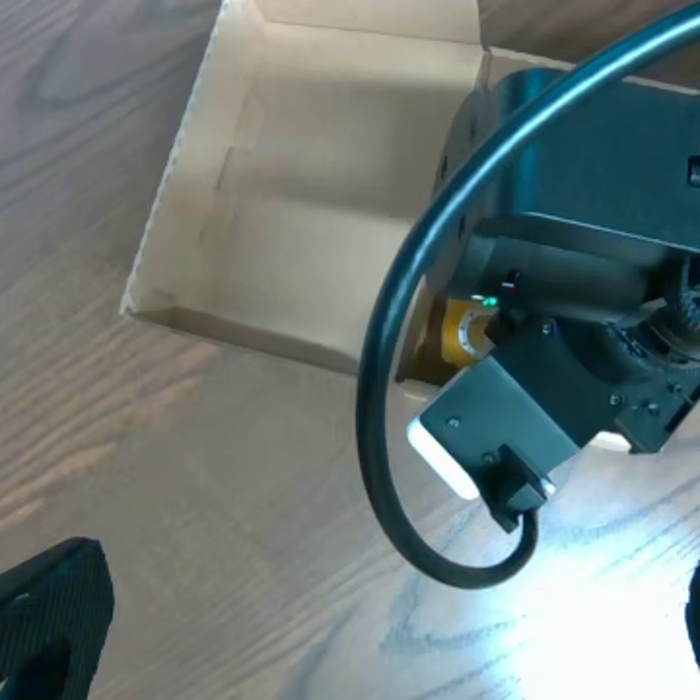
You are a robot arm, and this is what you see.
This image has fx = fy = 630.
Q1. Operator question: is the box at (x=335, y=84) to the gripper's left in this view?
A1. Yes

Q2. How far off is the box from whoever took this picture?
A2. Approx. 43.8cm

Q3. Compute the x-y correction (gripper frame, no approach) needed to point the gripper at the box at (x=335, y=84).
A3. 4.1cm left, then 4.6cm up

